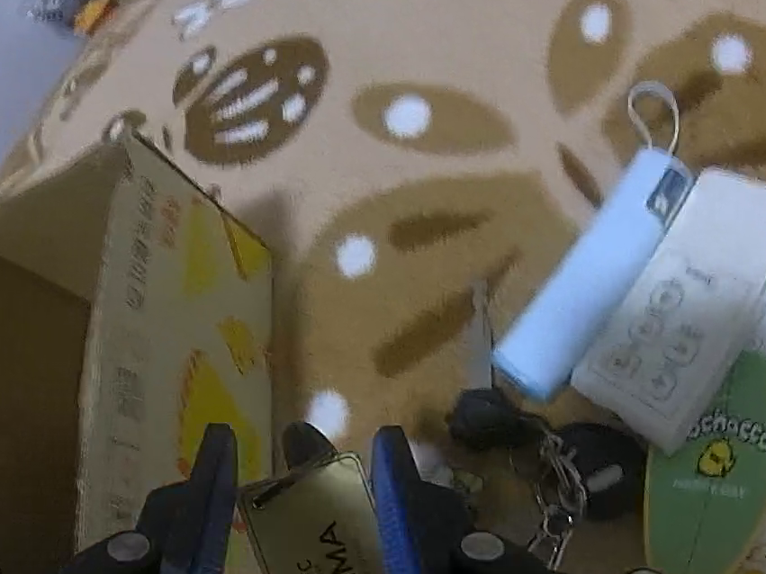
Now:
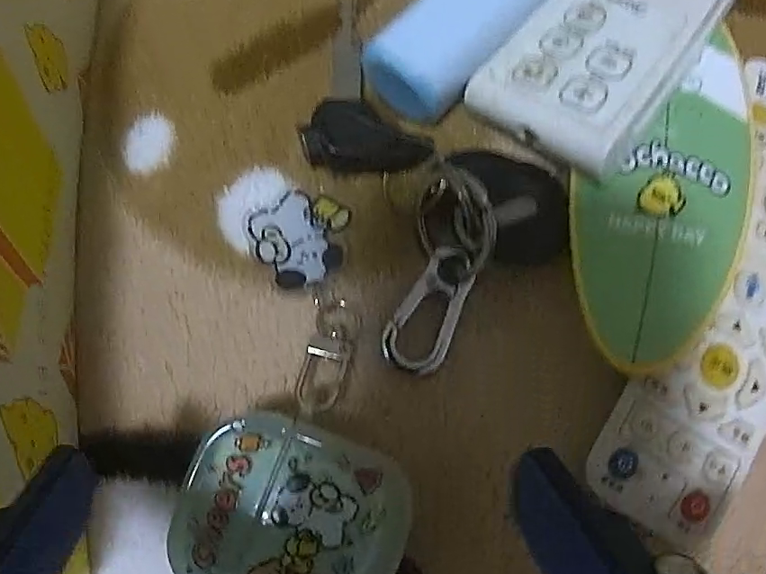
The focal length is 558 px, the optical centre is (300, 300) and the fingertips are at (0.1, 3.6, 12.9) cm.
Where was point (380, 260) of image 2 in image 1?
[505, 515]
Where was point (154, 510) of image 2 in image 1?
out of view
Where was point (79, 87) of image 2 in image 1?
[265, 360]
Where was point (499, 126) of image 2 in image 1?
[595, 405]
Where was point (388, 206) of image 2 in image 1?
[513, 471]
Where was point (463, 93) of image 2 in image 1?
[568, 381]
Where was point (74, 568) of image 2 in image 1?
out of view
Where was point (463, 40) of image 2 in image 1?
[568, 339]
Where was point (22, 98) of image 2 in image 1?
[225, 389]
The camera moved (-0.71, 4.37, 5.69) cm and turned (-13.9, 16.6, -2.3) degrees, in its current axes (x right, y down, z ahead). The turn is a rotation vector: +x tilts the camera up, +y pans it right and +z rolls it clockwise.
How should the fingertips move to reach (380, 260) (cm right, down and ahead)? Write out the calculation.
Match in image 1: (505, 515)
Lens distortion: too large to triangulate
Depth by eye ≈ 15.2 cm
Right of the camera = (x − centre x) × depth ÷ focal length = (380 − 300) × 15.2 ÷ 558 = 2.2 cm
Down from the camera = (y − centre y) × depth ÷ focal length = (260 − 300) × 15.2 ÷ 558 = -1.1 cm
Offset = (right, down, depth) − fingertips = (2.2, -1.1, 15.2) − (0.1, 3.6, 12.9) = (2.1, -4.7, 2.3) cm
Would closing now pinch that exact spot? no
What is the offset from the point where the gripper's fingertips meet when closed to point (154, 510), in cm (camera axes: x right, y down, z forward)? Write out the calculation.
Match in image 1: out of view, so can't triangulate
Depth by eye ≈ 15.4 cm
Right of the camera ≈ -4.4 cm
Down from the camera ≈ 6.3 cm
Offset = (right, down, depth) − fingertips = (-4.4, 6.3, 15.4) − (0.1, 3.6, 12.9) = (-4.5, 2.7, 2.5) cm
Would closing now pinch that exact spot? no
